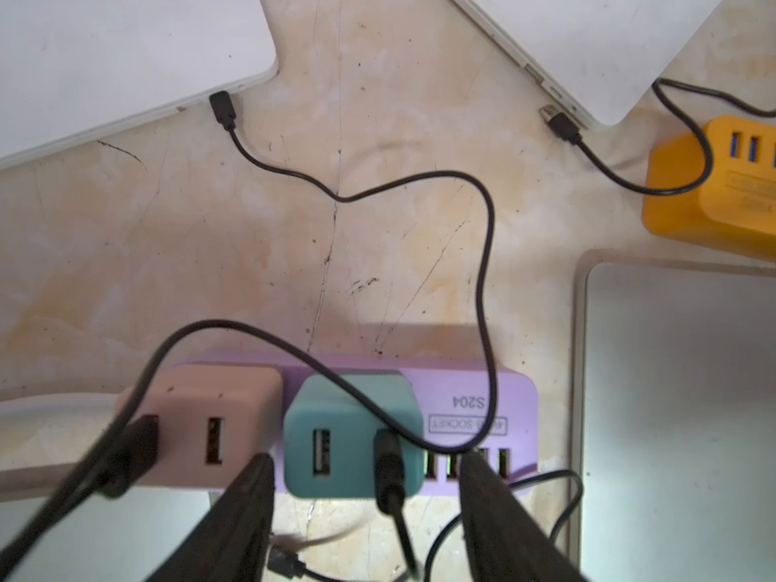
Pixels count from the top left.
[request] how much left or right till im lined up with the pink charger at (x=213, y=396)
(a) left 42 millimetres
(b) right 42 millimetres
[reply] (a) left 42 millimetres
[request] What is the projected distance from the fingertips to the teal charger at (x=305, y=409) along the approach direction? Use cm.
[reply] 0.6 centimetres
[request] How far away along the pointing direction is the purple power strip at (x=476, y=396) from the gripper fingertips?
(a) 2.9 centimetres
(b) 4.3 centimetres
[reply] (b) 4.3 centimetres
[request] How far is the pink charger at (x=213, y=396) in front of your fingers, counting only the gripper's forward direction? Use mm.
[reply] 7 millimetres
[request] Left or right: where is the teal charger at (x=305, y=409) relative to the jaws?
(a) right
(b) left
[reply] (b) left
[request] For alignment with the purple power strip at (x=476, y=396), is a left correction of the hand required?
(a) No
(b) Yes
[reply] (a) No
